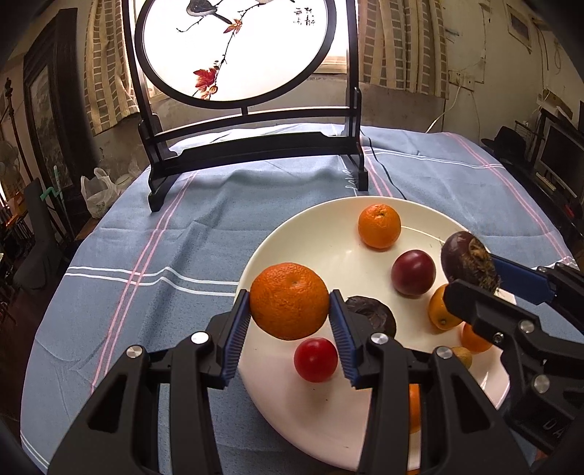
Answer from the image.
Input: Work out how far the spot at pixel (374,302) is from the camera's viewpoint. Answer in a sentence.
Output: I'd say 15.4 cm.
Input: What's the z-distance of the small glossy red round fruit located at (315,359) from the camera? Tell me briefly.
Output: 12.5 cm from the camera.
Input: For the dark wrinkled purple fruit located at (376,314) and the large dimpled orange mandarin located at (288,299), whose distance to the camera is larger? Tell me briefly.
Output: Looks like the dark wrinkled purple fruit.
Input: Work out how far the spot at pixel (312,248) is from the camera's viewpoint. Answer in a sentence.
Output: The spot at pixel (312,248) sits about 21.9 cm away.
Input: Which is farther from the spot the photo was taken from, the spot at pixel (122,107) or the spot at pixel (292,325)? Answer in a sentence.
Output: The spot at pixel (122,107) is farther.
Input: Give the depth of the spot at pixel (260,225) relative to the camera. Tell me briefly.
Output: 27.5 cm or so.
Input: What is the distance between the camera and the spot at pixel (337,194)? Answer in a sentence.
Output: It's 31.3 cm away.
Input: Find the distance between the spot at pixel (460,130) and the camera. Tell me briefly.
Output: Looks like 81.5 cm.
